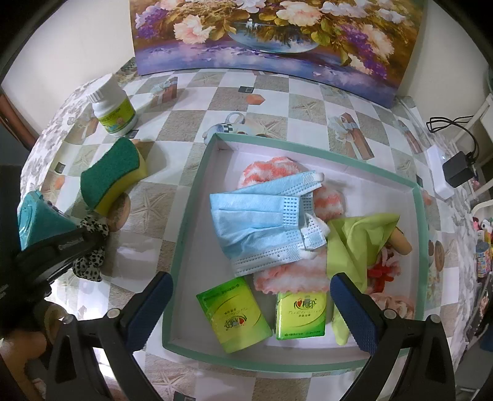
Moving the green-rimmed box at (370, 190) over to the blue face mask requires a horizontal shift in the frame to the left.
To place the green sponge at the blue face mask, the robot would have to move it horizontally to the right in the image.
Carrying the blue face mask to the light green glove means a horizontal move to the right in the frame.
Compared with the blue face mask, the green-rimmed box at (370, 190) is, in distance from the camera, farther.
In image terms, the vertical direction the green sponge must move to reach the light green glove is down.
